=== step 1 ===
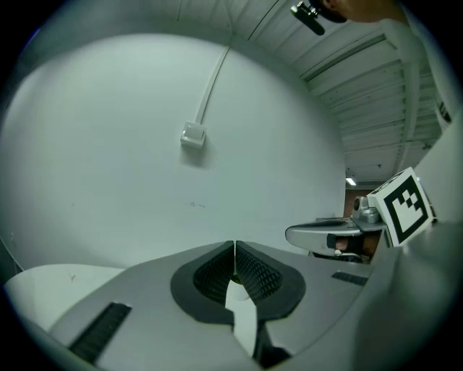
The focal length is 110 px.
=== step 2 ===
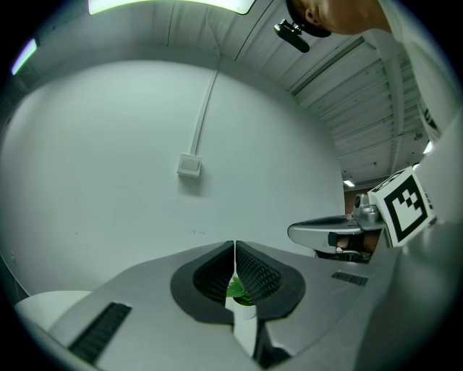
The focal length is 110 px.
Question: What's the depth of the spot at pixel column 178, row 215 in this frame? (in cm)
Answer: approx. 39.1 cm

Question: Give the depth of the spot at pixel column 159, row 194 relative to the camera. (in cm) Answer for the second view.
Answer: approx. 37.3 cm

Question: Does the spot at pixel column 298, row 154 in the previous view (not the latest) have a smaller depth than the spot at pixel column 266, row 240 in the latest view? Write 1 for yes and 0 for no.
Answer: 0

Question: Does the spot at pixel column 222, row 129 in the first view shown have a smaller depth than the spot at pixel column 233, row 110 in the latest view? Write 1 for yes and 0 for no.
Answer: 1

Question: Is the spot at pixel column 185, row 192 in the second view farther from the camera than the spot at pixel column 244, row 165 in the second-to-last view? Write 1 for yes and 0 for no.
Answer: 0

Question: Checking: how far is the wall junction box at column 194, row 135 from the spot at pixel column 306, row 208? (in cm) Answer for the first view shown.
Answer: approx. 82.9 cm

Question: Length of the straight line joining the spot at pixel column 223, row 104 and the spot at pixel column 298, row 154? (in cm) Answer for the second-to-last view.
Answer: approx. 55.5 cm

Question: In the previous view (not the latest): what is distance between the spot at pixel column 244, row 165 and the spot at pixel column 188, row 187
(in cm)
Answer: approx. 26.1 cm

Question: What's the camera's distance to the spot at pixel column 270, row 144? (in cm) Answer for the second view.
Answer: approx. 63.4 cm

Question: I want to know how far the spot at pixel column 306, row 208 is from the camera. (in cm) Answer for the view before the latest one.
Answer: approx. 69.7 cm

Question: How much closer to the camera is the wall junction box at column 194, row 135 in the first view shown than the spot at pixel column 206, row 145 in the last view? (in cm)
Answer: 10.8 cm

